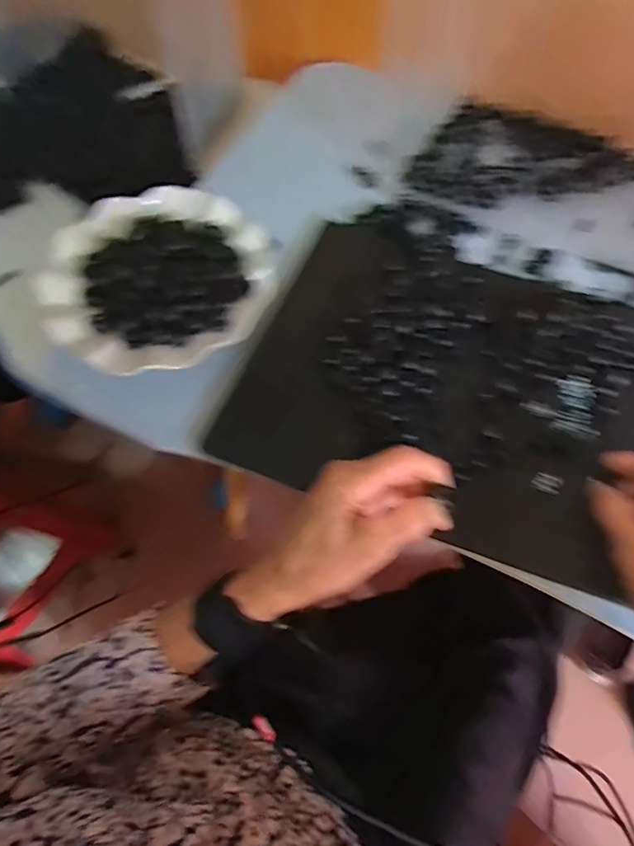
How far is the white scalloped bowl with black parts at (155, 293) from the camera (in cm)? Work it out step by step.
Endpoints: (32, 280), (276, 280)
True size ≈ 19.4 cm
Size in pixels = 276 - 32 = 244 px
Focal length ≈ 490 px
Distance = focal length * true size / size in pixels = 490 * 19.4 / 244 = 39.0 cm
